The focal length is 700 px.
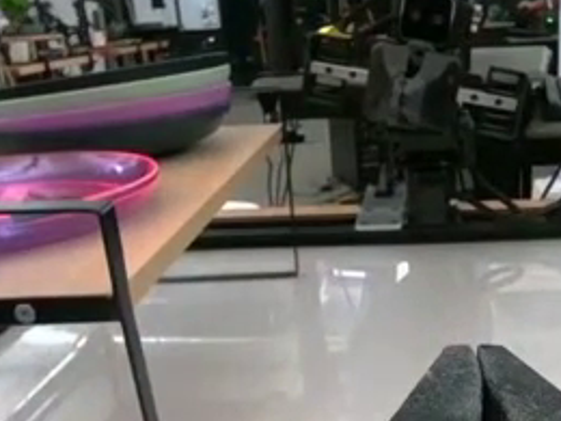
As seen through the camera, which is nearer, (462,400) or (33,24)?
(462,400)

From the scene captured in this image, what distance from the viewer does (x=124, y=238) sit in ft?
1.085

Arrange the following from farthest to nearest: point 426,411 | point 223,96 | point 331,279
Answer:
point 331,279, point 223,96, point 426,411

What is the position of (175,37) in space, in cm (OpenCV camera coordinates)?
(-56.9, -97.8, 427.6)

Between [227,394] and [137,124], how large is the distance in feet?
0.597

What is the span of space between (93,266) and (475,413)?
231 millimetres

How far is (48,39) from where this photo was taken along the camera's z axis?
392.5 cm

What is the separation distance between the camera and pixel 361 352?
0.497 meters

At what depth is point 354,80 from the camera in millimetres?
582

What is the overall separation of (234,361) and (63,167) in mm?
179

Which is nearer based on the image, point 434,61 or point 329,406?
point 329,406

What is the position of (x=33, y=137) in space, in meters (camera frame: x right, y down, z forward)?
(-0.144, -0.042, 0.459)

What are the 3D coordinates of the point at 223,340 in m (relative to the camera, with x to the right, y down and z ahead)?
(-0.042, 0.100, 0.547)

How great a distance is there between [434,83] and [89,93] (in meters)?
0.254

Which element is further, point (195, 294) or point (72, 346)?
point (195, 294)

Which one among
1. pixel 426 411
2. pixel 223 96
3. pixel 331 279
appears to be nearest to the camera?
pixel 426 411

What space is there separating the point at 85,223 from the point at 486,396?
0.272 metres

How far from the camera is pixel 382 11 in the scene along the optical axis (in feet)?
2.037

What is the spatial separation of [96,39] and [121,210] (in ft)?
13.210

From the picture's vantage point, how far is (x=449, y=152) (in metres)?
0.716

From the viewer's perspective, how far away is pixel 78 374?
0.519m

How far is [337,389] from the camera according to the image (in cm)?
45.0

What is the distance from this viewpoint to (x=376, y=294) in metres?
0.598
